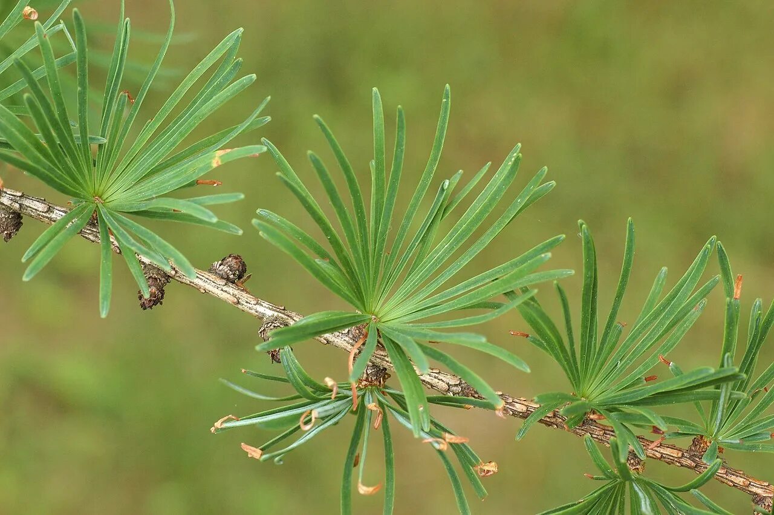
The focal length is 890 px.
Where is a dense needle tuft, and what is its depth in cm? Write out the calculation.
Location: (408, 256)
Endpoints: (265, 144), (525, 365)
Size in pixels = √((525 − 265)² + (365 − 144)²) = 341 px
Actual size ≈ 3.8 cm
Depth = focal length × actual size / size in pixels = 890 × 3.8 / 341 = 9.9 cm
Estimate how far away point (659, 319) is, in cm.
10.3
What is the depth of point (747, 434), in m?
0.104
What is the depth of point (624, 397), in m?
0.101
